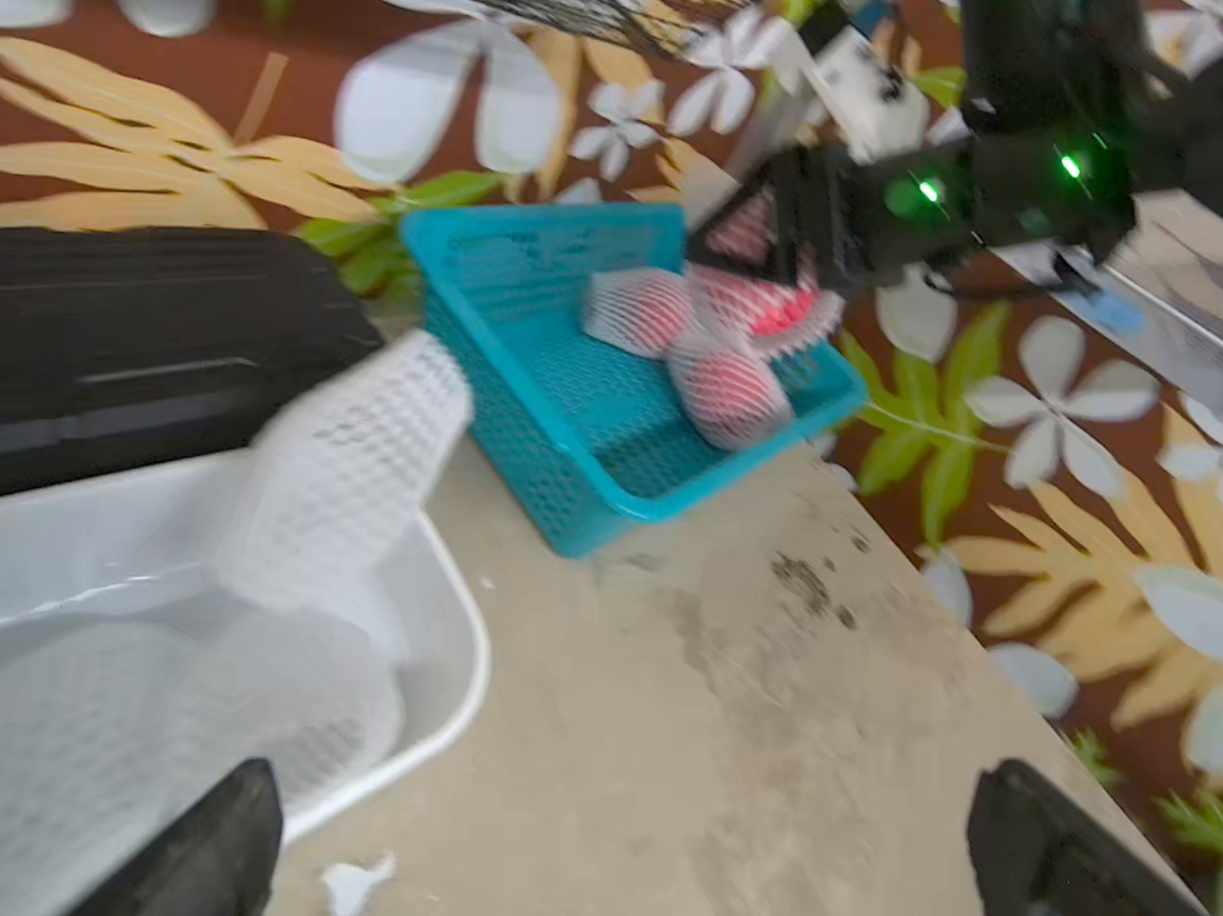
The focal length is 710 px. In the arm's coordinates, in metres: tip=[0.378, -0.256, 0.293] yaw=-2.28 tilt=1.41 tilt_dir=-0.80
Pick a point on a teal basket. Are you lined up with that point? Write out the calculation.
Teal basket: at (585, 478)
Where the gripper would land if lowered vertically: below the image
Offset right in the image ≈ 0.056 m
Offset up in the image ≈ 0.244 m
Image right, in the arm's axes = (cos(yaw), sin(yaw)) = (cos(-2.28), sin(-2.28)) = (-0.651, -0.759)
Image up, in the arm's axes = (-sin(yaw), cos(yaw)) = (0.759, -0.651)
Move = offset right × image right + offset up × image up = 0.056 × (-0.651, -0.759) + 0.244 × (0.759, -0.651) = (0.149, -0.201) m
Goal = tip + move = (0.378, -0.256) + (0.149, -0.201) = (0.527, -0.457) m
Distance to move = √(0.149² + (-0.201)²) = 0.250 m
Lined up (within 0.02 m)? 0.250 ≥ 0.02, so no
